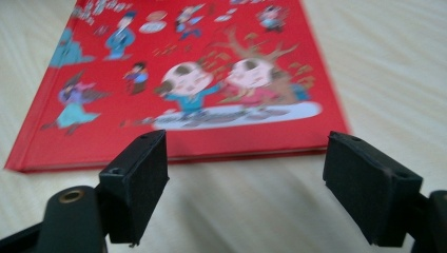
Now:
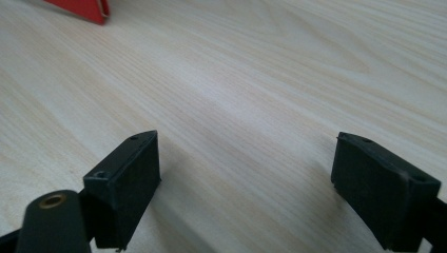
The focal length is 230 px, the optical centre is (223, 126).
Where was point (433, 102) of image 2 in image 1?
out of view
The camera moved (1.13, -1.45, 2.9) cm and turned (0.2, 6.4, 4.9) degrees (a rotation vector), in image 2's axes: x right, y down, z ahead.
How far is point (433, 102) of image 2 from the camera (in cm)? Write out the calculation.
Match in image 1: out of view, so can't triangulate
Depth by eye ≈ 12.3 cm
